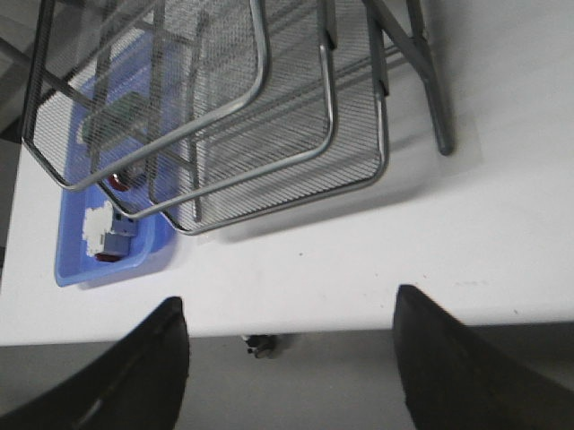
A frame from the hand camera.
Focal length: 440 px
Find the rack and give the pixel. (270, 134)
